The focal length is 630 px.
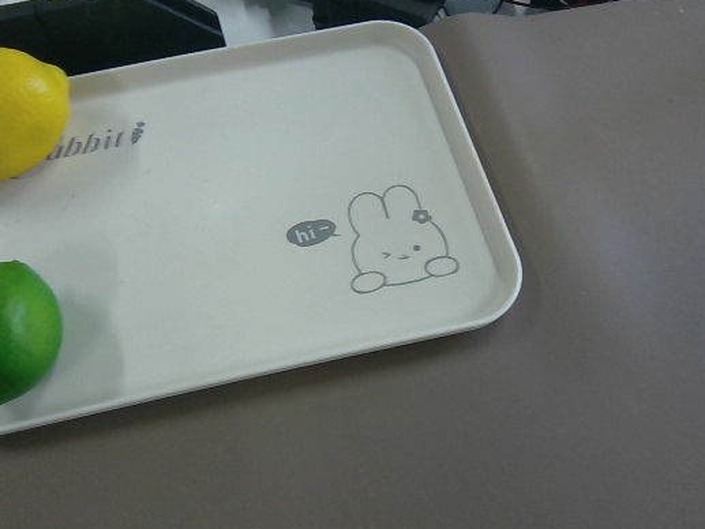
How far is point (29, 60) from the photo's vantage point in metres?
0.36

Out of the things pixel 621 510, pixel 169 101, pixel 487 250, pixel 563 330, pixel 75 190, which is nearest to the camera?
pixel 621 510

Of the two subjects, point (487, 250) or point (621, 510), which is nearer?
point (621, 510)

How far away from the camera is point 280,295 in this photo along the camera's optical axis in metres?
0.34

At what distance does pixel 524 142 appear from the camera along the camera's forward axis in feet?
1.26

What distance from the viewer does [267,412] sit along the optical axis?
0.32 metres

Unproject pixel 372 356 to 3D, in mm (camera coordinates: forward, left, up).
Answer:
(328, -11, -48)

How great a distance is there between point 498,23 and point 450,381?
0.830ft

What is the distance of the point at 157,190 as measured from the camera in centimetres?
37.6

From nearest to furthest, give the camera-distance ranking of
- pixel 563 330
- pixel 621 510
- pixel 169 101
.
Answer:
pixel 621 510, pixel 563 330, pixel 169 101

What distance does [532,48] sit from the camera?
420 mm

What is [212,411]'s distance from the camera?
1.040ft

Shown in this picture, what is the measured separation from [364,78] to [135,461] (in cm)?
26.5

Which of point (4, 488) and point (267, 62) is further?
point (267, 62)

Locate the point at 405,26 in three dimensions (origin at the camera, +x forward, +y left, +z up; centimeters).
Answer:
(41.4, -3.5, 15.6)

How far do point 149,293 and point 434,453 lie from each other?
0.17m

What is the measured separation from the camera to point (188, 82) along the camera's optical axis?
413 millimetres

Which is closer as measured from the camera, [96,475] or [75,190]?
[96,475]

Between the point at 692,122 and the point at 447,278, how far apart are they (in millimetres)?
188

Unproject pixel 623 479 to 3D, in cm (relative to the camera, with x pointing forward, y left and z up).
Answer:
(29.6, -12.6, -10.0)

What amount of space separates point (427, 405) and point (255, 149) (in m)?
0.19

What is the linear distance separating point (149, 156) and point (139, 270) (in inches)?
3.09

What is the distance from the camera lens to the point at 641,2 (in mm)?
436
